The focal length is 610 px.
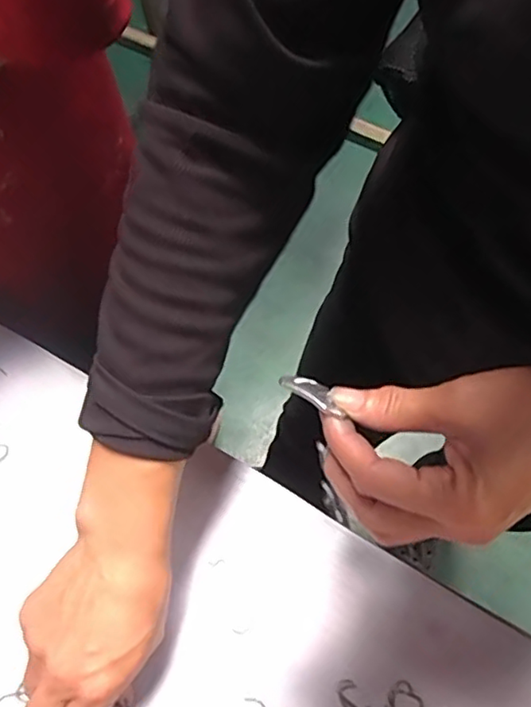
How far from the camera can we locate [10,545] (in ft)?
1.316

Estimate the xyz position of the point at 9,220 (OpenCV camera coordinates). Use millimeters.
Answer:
(-183, -94, 437)

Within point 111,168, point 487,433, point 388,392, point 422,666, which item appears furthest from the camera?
point 111,168

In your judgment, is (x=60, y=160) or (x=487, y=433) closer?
(x=487, y=433)

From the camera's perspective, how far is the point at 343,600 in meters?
0.378

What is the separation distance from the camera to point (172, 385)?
0.975 ft

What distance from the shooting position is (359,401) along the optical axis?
27.4cm

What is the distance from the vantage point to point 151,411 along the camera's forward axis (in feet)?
0.972

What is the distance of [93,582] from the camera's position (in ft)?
1.011

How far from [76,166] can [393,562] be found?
361 millimetres

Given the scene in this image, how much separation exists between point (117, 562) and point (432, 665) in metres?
0.199

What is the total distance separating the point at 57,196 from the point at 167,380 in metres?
0.239

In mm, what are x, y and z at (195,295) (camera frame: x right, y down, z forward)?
(-33, -27, 290)

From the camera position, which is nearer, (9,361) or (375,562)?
(375,562)

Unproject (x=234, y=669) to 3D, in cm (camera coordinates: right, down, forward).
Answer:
(-1.8, 19.1, 36.0)

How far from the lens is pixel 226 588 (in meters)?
0.381

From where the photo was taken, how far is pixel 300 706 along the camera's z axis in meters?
0.351

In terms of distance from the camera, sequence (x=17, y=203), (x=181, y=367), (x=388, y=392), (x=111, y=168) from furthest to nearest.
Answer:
(x=111, y=168)
(x=17, y=203)
(x=181, y=367)
(x=388, y=392)

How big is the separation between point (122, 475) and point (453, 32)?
0.235 m

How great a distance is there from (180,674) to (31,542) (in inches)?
5.17

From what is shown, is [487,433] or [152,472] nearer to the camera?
[487,433]

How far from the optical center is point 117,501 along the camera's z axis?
0.305 meters

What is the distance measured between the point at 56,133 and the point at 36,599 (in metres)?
0.304
